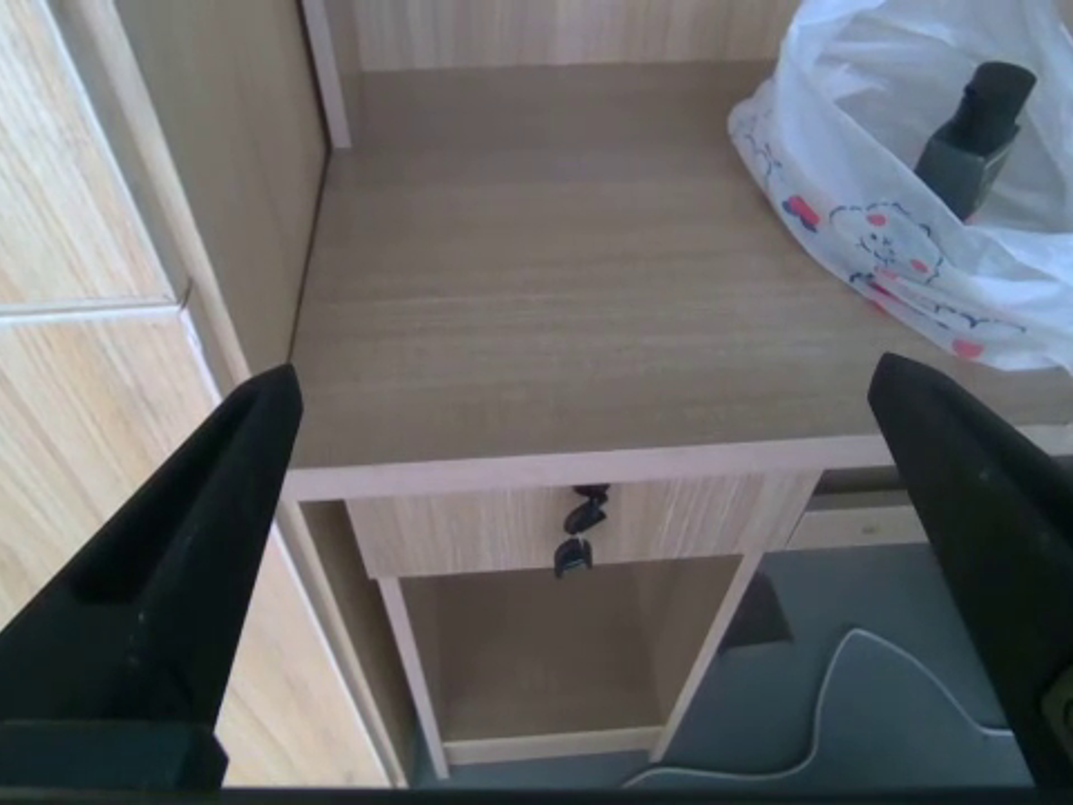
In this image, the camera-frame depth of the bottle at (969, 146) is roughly 42 centimetres.
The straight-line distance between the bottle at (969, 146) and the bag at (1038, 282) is 9 centimetres.
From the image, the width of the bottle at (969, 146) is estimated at 4 centimetres.
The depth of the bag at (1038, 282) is 39 centimetres.
